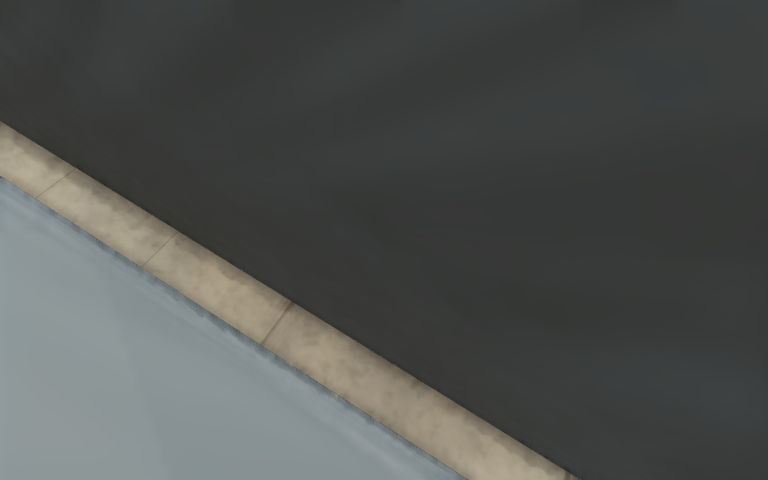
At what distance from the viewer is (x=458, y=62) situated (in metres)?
0.199

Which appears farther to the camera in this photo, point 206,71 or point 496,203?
point 206,71

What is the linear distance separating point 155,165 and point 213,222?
21.0 centimetres

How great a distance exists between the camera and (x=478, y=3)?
16.9 cm

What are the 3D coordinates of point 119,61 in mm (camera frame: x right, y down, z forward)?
(-351, -237, 430)

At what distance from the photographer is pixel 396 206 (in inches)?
14.30

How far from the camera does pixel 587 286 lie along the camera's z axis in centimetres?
30.4

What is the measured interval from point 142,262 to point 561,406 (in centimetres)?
152.5

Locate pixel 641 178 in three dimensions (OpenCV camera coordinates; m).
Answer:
(0.157, -0.038, 0.198)

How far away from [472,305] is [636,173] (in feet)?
0.994

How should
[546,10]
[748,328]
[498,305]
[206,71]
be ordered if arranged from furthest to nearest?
[498,305] > [206,71] > [748,328] > [546,10]

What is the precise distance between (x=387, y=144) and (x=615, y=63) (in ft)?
0.562

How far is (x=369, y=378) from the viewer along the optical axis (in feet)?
4.038

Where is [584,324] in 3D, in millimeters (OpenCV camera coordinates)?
(221, 93, 357)

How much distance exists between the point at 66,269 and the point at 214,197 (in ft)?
2.303

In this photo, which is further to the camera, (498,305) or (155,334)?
(498,305)

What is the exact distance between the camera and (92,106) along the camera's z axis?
642 mm

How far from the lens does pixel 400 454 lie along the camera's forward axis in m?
0.192

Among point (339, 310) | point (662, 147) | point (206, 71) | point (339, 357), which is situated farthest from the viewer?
point (339, 357)

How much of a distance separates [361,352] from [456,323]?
79.8cm

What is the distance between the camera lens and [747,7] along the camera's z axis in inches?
4.91

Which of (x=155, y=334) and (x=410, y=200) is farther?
(x=410, y=200)

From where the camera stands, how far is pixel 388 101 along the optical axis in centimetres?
25.1
